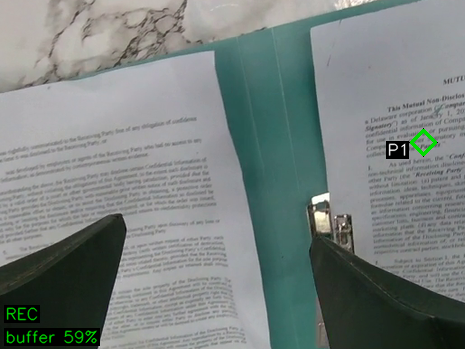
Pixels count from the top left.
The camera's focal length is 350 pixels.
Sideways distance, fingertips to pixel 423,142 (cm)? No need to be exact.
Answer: 12cm to the right
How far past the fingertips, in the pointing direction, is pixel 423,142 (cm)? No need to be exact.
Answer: 8cm
